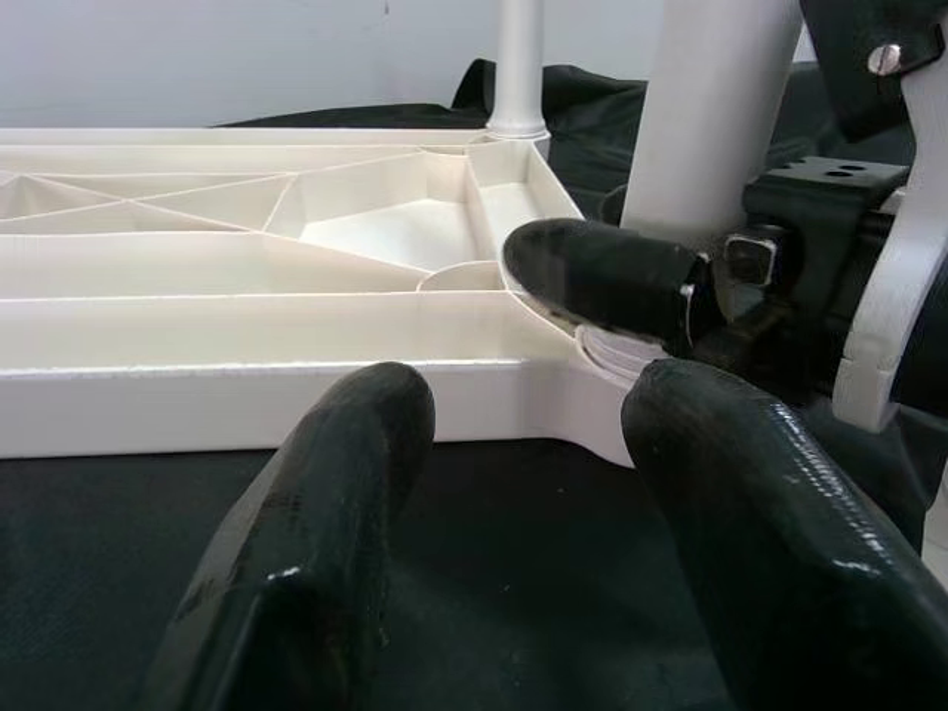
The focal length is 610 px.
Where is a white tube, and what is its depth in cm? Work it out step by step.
Location: (726, 51)
Opposite edges: (644, 105), (772, 131)
Size in the image = √((772 - 644)² + (131 - 105)²) = 131 px
Physical size ≈ 3.0 cm
Distance = focal length × physical size / size in the image = 610 × 3.0 / 131 = 14.0 cm
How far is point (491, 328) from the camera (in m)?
0.174
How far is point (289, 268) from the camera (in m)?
0.209
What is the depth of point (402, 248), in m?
0.292
